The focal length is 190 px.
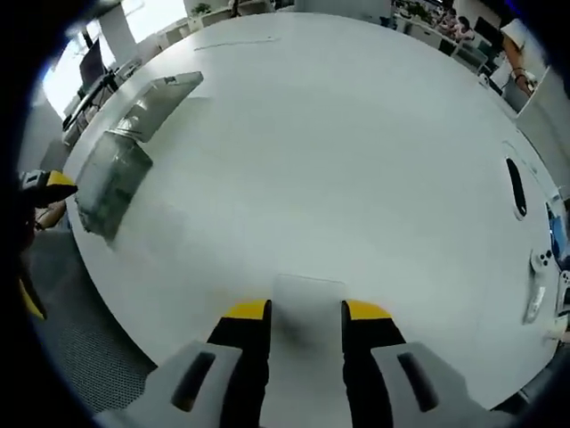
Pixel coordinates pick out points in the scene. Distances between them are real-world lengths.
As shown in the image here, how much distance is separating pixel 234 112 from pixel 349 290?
0.222 meters

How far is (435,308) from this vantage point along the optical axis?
117 millimetres

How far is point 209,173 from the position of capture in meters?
0.162

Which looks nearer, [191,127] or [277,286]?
[277,286]

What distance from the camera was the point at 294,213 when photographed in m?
0.147

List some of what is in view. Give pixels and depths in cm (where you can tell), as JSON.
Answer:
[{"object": "white counter", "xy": [356, 152], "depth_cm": 16.7}, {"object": "grey guide fixture", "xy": [113, 178]}, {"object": "clear divider", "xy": [307, 294]}]

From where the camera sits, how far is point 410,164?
163 millimetres

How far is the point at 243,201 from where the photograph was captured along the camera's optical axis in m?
0.151

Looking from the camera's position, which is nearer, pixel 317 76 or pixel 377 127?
pixel 377 127

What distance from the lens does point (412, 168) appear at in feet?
0.530

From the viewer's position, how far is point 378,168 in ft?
0.527

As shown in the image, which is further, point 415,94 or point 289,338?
point 415,94

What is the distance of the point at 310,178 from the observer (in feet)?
0.516

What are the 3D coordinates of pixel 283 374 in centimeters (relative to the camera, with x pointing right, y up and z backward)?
(-1.2, -11.9, -10.4)

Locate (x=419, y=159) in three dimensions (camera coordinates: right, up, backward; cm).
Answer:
(12.9, 6.2, -16.6)

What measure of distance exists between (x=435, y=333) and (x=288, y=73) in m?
0.366

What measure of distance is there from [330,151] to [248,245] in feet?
0.365

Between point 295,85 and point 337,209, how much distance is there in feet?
0.614
